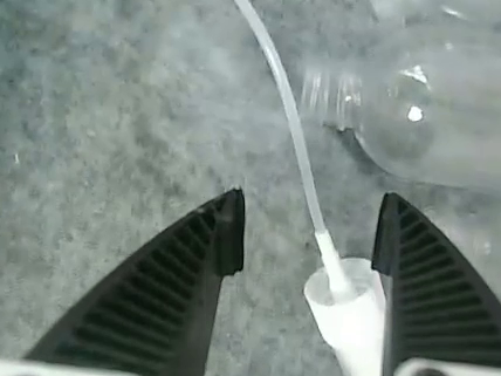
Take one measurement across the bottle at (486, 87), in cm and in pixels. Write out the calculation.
Actual span: about 4.7 cm
Edges: (473, 187), (494, 33)
Span in the image = sqrt((494 - 473)^2 + (187 - 33)^2) = 155 px
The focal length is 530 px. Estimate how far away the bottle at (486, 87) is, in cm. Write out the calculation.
Distance = focal length * actual span / span in the image = 530 * 4.7 / 155 = 16.1 cm
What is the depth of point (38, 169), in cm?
17.0
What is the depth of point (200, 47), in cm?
15.9
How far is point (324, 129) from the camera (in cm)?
16.3
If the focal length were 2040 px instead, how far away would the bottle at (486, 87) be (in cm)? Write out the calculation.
Distance = focal length * actual span / span in the image = 2040 * 4.7 / 155 = 61.9 cm
